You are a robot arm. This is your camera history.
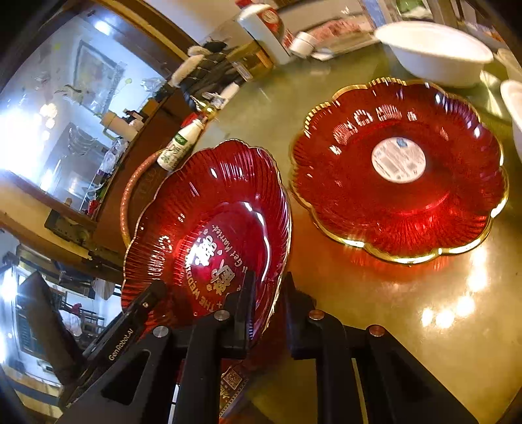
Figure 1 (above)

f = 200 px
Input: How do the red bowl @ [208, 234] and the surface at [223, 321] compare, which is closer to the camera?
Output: The nearer one is the surface at [223, 321].
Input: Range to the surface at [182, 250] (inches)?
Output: The camera is 8.1 inches from the surface at [182, 250].
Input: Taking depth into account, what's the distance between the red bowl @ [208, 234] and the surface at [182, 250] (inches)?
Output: Around 1.6 inches, point to point.
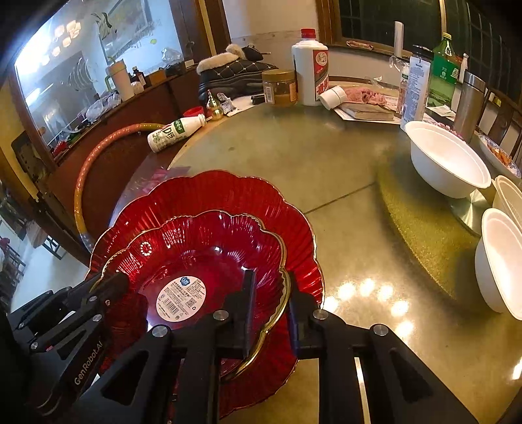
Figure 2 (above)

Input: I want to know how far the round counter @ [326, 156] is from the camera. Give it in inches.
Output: 11.8 inches.
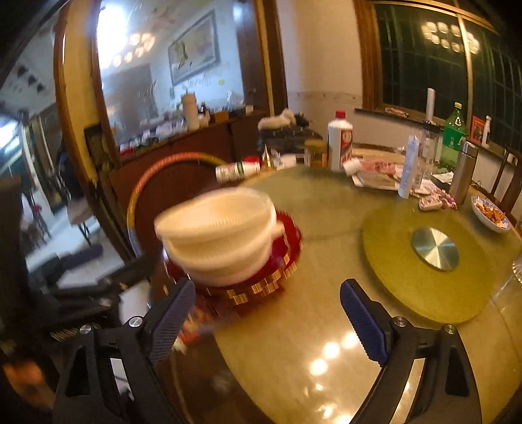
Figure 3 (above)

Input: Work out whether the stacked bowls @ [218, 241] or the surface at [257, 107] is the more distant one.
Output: That's the surface at [257, 107].
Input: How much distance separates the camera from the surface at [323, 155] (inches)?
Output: The surface at [323, 155] sits about 22.1 inches away.
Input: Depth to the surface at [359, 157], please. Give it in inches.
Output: Close to 26.1 inches.
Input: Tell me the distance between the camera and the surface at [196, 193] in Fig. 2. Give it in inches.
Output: The surface at [196, 193] in Fig. 2 sits about 7.2 inches away.
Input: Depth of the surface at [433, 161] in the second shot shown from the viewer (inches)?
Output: Roughly 6.4 inches from the viewpoint.
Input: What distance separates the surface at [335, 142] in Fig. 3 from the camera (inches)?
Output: 20.8 inches, roughly.
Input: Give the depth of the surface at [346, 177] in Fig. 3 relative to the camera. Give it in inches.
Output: The camera is 22.8 inches from the surface at [346, 177] in Fig. 3.
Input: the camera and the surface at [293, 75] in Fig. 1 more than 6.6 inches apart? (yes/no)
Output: Yes
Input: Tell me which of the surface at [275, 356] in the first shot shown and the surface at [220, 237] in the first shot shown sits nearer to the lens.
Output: The surface at [275, 356] in the first shot shown sits closer.
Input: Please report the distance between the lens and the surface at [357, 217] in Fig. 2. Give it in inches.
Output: About 9.0 inches.
